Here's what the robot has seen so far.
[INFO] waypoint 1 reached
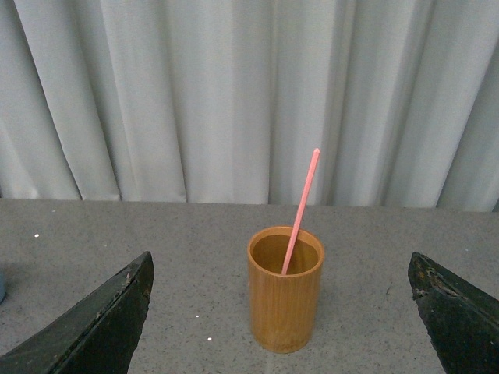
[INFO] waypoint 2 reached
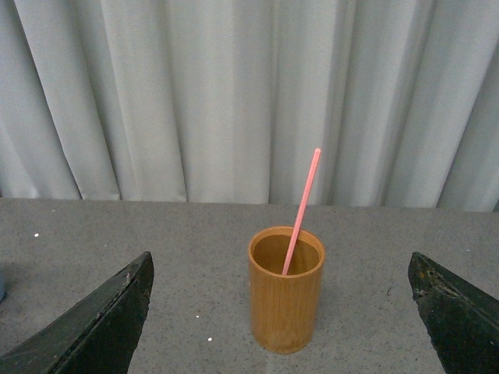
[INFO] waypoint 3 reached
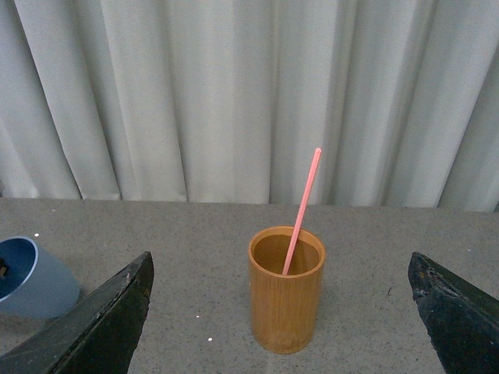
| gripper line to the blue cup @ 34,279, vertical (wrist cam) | down 183 millimeters |
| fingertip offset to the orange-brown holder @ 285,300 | right 28 millimeters, down 187 millimeters, forward 143 millimeters |
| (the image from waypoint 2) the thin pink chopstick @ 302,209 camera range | 355 millimeters |
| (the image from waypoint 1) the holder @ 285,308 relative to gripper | right 29 millimeters, down 202 millimeters, forward 146 millimeters |
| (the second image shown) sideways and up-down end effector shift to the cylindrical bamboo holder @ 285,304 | right 29 millimeters, down 194 millimeters |
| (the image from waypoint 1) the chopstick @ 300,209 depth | 357 millimeters |
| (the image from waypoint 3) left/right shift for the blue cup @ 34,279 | left 244 millimeters |
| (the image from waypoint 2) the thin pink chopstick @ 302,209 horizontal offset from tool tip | right 51 millimeters |
